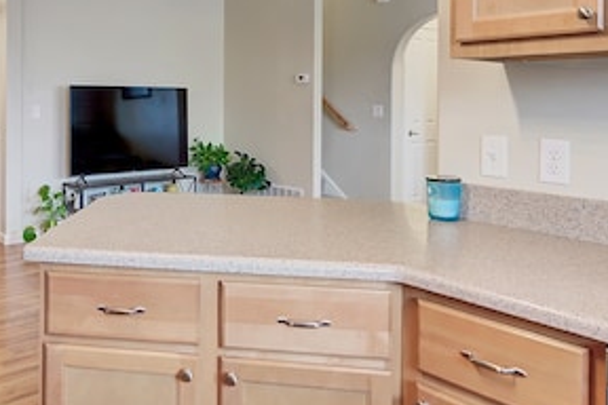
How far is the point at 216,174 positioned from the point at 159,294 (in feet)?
15.6

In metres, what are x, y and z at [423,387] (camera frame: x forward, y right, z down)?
(1.46, 0.24, 0.39)

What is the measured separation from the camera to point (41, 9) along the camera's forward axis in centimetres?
486

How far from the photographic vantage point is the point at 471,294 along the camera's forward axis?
1349 mm

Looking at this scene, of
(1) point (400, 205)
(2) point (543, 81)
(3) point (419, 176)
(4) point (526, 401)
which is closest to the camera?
(4) point (526, 401)

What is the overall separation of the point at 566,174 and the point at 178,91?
14.7 ft

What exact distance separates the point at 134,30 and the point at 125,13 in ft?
0.60

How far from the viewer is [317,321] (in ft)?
4.80

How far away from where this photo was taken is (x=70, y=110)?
199 inches

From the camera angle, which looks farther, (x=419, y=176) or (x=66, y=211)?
(x=419, y=176)

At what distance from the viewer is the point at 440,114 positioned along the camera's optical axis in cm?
204

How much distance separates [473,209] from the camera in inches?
79.3

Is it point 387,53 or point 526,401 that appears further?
point 387,53

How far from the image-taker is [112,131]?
210 inches

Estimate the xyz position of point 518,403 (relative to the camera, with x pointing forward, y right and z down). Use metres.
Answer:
(1.33, 0.38, 0.37)

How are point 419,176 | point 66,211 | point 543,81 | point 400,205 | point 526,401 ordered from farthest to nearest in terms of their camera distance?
point 419,176 → point 66,211 → point 400,205 → point 543,81 → point 526,401

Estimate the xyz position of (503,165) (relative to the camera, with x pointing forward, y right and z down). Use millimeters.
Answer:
(1954, 555, -121)

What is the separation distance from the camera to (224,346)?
147 cm

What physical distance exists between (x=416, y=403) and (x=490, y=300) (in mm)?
317

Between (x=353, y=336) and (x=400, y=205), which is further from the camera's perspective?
(x=400, y=205)

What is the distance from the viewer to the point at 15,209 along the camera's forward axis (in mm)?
4865

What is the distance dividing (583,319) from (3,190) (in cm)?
473

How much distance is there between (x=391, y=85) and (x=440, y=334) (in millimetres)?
4714
